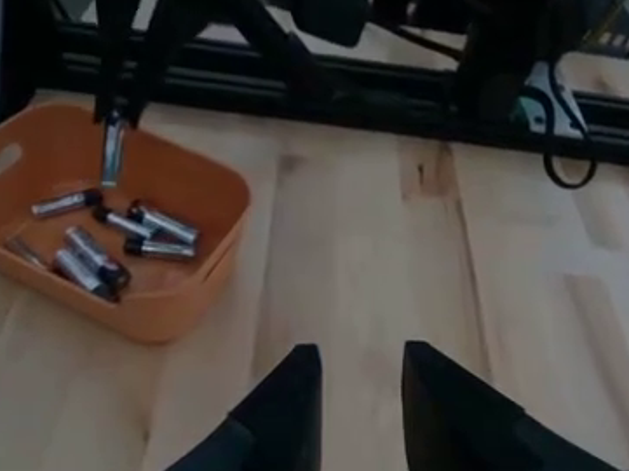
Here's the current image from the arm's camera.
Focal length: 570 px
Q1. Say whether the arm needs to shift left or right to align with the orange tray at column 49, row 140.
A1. Left.

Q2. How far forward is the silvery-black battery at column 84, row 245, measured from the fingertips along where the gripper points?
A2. About 22.2cm.

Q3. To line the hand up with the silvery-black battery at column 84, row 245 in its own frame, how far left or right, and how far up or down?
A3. Left: 13.5cm; down: 4.7cm.

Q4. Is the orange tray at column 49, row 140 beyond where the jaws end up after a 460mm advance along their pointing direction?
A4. No.

